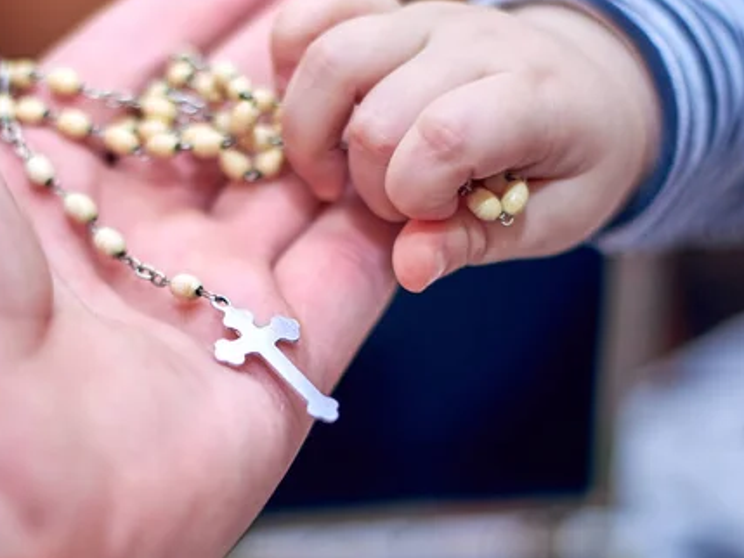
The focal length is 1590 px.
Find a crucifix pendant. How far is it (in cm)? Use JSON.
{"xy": [271, 354], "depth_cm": 26.2}
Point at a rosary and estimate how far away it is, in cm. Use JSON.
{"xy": [193, 130], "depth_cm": 30.1}
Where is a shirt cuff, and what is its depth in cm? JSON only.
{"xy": [654, 63], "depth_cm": 29.6}
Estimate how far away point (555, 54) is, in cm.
27.7
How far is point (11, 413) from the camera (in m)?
0.244
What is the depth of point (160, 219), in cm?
29.6
